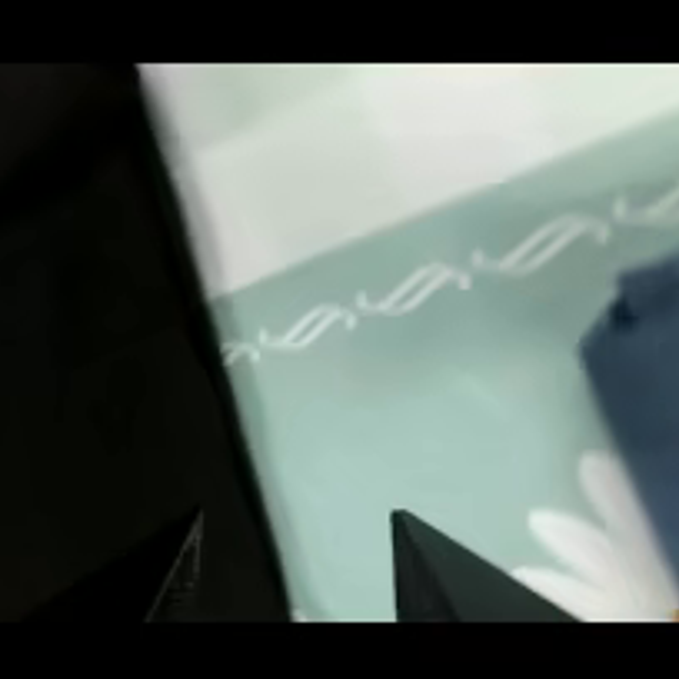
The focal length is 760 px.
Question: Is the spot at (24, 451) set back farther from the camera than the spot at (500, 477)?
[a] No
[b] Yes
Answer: b

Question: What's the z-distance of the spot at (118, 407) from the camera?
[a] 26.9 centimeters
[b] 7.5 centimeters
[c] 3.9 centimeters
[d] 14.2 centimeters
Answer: a

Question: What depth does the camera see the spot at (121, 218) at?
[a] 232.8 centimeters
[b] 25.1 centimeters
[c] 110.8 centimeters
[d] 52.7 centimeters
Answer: b

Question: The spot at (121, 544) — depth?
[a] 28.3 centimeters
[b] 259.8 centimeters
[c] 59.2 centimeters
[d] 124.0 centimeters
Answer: a

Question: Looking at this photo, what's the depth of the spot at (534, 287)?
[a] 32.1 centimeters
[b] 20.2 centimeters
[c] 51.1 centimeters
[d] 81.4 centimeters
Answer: b

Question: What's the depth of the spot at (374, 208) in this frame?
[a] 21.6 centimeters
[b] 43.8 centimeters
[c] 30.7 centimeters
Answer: a

